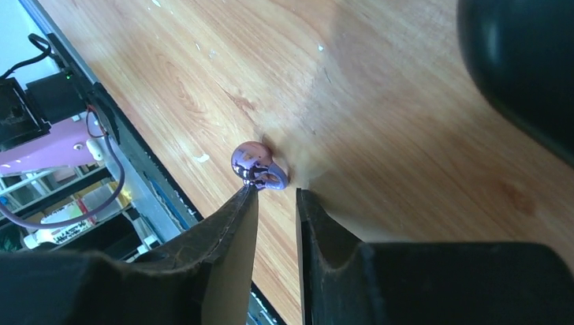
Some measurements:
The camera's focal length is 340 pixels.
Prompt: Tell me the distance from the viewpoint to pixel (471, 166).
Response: 8.0 cm.

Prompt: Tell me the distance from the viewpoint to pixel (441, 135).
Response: 8.3 cm.

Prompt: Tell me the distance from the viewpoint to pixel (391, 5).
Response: 7.5 cm.

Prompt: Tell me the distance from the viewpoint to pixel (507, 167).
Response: 7.4 cm.

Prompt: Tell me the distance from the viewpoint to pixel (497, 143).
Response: 7.2 cm.

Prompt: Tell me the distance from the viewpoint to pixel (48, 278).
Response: 3.3 cm.

